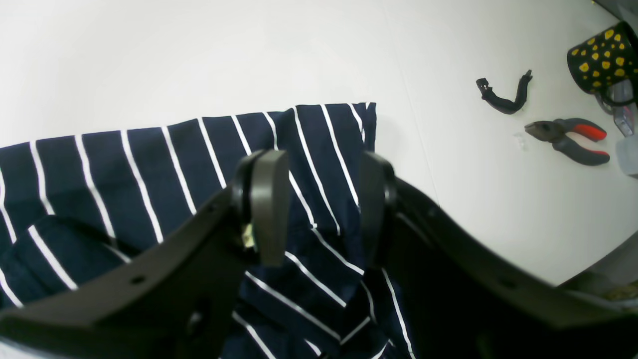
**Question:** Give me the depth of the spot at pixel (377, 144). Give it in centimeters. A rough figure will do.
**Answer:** 30

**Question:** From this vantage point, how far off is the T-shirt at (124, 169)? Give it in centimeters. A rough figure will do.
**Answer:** 21

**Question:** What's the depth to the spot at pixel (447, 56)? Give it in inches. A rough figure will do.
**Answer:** 14

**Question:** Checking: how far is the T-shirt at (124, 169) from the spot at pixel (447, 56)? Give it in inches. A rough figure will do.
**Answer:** 15

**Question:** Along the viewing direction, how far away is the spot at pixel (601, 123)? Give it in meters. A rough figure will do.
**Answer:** 0.46

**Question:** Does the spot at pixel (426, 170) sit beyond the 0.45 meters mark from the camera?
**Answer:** no

